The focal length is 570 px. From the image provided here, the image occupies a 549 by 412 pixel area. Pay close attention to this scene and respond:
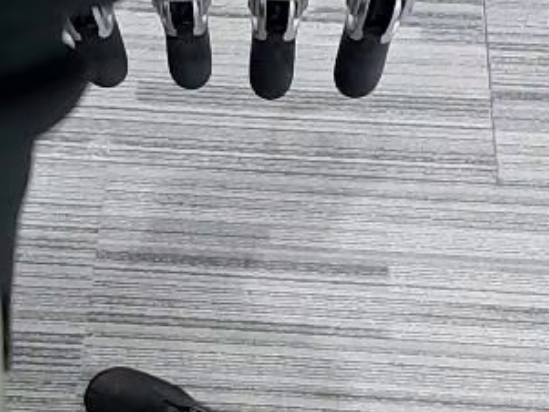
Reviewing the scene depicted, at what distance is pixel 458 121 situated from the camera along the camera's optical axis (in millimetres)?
691

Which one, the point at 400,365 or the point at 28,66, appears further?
the point at 400,365

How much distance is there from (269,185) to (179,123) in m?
0.128

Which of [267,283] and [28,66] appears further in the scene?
[267,283]

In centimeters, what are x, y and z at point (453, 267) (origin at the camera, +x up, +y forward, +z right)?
(-6.5, 63.5, 18.9)

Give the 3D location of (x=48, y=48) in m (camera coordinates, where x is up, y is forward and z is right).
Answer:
(0.017, 0.059, -0.024)

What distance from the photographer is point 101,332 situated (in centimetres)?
58.1

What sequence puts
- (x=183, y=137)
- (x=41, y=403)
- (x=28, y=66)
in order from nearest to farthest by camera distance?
1. (x=28, y=66)
2. (x=41, y=403)
3. (x=183, y=137)

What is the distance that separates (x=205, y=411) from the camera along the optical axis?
55.3 centimetres

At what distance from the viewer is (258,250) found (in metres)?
0.622

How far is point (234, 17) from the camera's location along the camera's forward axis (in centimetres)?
71.4

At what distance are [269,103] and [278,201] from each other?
4.80 inches

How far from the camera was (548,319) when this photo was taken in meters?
0.626

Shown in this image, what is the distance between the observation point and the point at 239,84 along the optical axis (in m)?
0.685

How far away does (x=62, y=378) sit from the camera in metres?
0.565

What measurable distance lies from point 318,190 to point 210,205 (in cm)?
12.1

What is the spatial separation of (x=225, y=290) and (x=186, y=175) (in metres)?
0.137

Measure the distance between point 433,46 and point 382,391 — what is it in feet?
1.344

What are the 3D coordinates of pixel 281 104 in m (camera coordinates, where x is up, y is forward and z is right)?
(0.119, 0.680, 0.007)

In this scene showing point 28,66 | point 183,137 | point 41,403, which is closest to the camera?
point 28,66

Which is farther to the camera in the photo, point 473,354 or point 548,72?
point 548,72

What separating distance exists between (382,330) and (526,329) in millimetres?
149

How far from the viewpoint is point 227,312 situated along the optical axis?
1.962 ft
